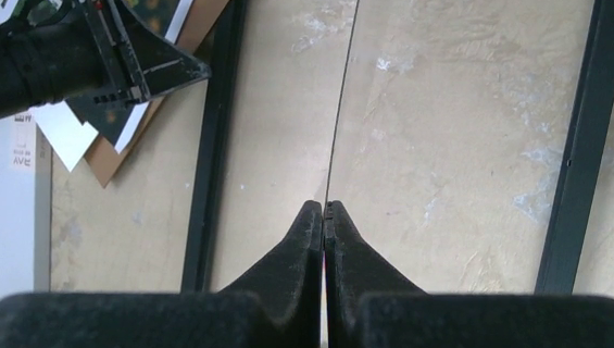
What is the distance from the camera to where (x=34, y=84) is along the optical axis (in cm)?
34.9

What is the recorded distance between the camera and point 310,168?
443 millimetres

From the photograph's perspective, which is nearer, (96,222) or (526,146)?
(526,146)

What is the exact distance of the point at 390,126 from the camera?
1.330ft

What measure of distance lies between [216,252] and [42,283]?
0.923ft

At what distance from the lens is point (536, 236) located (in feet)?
1.17

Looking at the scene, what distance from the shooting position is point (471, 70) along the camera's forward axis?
0.37 meters

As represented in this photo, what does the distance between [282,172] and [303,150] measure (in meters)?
0.03

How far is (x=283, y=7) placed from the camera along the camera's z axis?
1.472 ft

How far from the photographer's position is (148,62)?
1.315ft

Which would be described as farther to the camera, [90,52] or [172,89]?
[172,89]

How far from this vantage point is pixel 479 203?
1.226ft

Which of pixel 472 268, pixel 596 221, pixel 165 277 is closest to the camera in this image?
pixel 596 221

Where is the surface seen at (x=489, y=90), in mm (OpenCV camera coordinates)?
(145, -66, 366)

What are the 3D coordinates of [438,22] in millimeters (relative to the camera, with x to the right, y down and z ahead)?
(109, -125, 382)

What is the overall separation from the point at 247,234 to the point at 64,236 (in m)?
0.28

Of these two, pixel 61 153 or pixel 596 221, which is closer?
pixel 596 221

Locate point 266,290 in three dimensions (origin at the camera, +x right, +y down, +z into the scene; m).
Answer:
(-0.007, 0.019, 0.079)

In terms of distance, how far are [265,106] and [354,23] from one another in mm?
117

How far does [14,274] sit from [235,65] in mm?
430

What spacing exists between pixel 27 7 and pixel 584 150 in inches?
16.45

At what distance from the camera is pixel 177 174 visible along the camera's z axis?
51.7 cm

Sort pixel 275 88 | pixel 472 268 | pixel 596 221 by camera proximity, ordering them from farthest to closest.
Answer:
pixel 275 88
pixel 472 268
pixel 596 221
